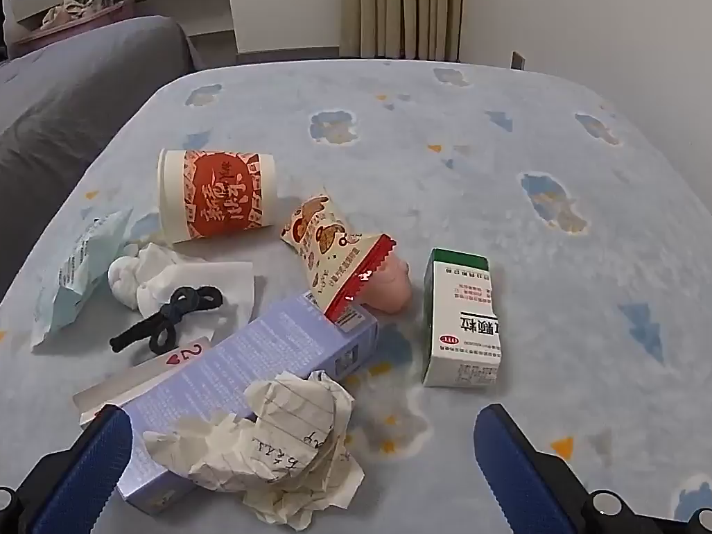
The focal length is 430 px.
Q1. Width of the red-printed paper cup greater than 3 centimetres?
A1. yes

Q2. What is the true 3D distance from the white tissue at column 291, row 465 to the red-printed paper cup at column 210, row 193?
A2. About 18.9 centimetres, straight-line.

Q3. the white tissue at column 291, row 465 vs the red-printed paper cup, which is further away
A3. It would be the red-printed paper cup.

